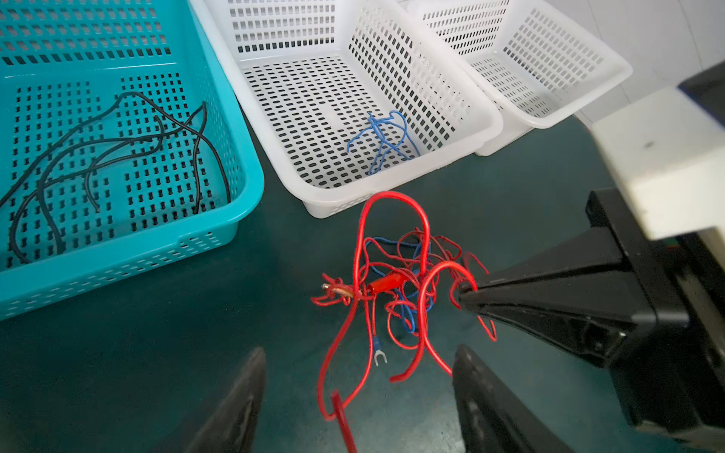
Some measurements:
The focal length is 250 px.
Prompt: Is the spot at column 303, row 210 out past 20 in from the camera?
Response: Nope.

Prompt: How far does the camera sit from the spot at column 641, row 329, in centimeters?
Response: 10.4

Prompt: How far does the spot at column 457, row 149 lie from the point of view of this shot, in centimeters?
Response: 25.0

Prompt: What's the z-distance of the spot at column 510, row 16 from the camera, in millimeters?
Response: 520

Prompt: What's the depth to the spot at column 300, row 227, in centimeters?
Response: 29.2

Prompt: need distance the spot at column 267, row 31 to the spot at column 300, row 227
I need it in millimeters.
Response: 290

